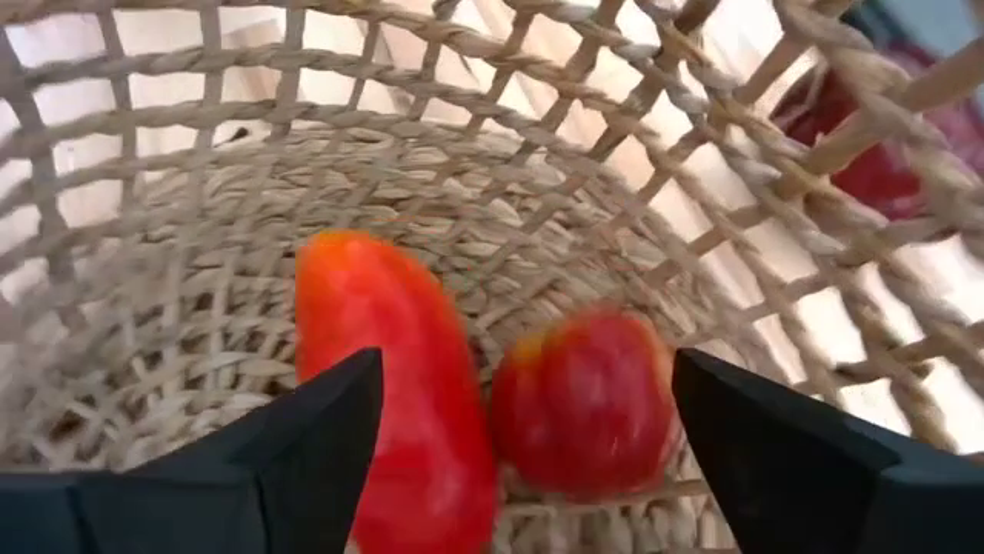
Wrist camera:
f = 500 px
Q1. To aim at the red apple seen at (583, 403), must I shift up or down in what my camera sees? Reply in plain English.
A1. In the picture, down.

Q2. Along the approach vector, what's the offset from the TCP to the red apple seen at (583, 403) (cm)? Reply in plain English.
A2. 2.9 centimeters.

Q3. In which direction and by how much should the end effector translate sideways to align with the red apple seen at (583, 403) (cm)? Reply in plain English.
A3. I'd say 1.8 centimeters to the right.

